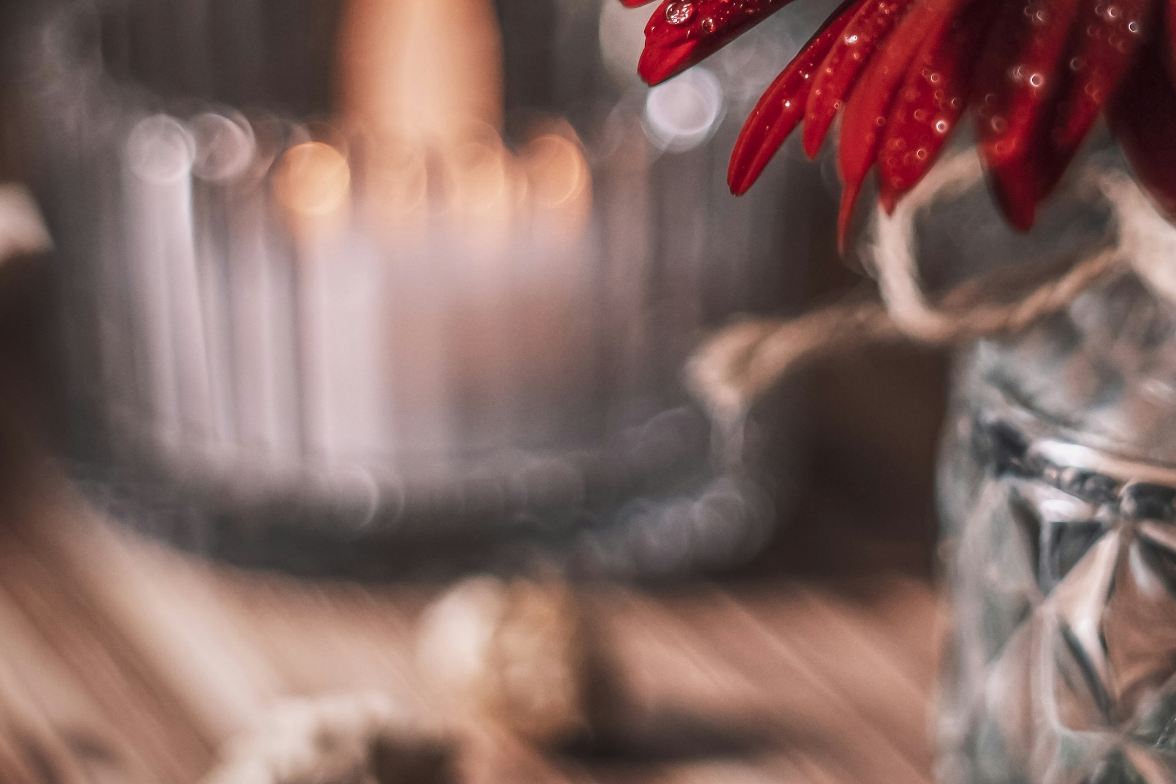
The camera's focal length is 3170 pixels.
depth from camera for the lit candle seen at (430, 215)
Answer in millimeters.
Roughly 379 mm.
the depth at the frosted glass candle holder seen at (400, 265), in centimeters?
37.9 cm or so.
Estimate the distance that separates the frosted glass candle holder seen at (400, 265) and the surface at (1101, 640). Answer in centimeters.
Somewhere around 11.3 cm.
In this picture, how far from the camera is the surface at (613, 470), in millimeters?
Roughly 390 mm from the viewpoint.
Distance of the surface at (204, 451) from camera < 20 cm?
no
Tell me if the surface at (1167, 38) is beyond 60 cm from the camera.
no
